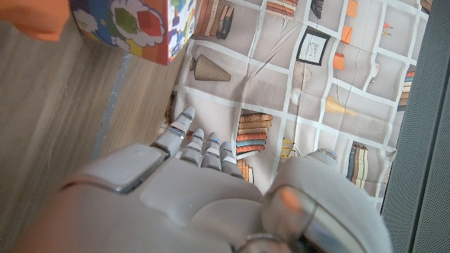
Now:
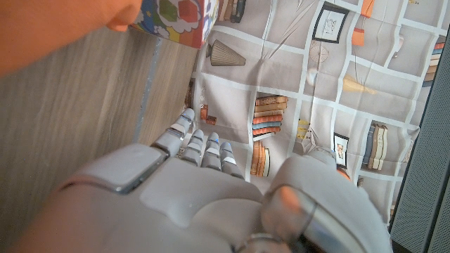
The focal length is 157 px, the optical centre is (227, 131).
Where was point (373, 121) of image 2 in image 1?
[354, 142]
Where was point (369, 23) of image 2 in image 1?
[348, 49]
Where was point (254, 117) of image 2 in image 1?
[238, 134]
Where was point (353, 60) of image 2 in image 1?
[334, 83]
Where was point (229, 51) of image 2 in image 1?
[214, 66]
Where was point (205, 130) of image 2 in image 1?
hidden
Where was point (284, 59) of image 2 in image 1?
[269, 77]
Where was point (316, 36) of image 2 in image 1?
[300, 57]
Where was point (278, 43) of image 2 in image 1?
[264, 62]
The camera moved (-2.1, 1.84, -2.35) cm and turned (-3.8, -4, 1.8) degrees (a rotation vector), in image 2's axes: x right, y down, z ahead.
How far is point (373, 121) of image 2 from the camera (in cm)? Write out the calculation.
Match in image 1: (354, 142)
Lens distortion: small
Without the rotation = (354, 142) rotated by (3.8, 4, -1.8) degrees = (373, 128)
Parallax in y = 128 - 121 = 7 px, too small to triangulate
Depth ≈ 58.5 cm
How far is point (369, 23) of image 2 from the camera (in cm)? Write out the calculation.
Match in image 1: (348, 49)
Lens distortion: small, but non-square pixels can throw off triangulation
Depth ≈ 55.1 cm
